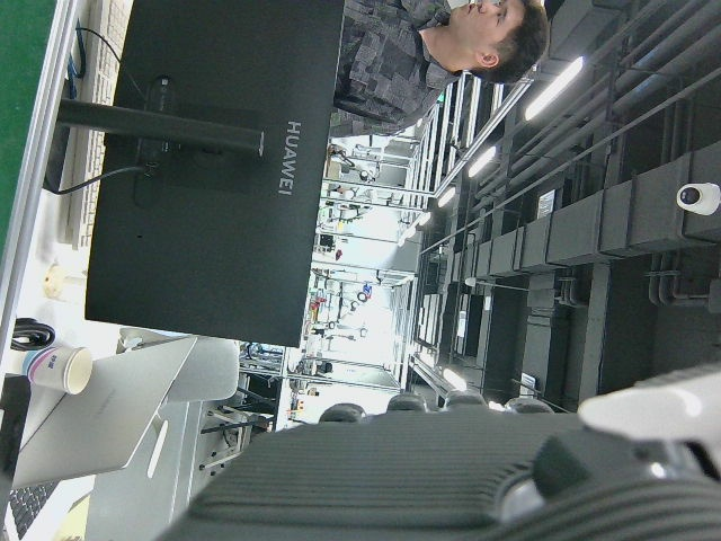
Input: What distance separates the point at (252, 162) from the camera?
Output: 73.4 cm
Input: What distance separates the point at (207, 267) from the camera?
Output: 73.5 cm
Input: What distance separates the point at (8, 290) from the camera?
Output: 39.8 cm
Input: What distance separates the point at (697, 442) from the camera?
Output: 8.1 cm
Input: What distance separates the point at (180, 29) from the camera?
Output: 74.3 cm
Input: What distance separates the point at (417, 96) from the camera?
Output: 130.5 cm
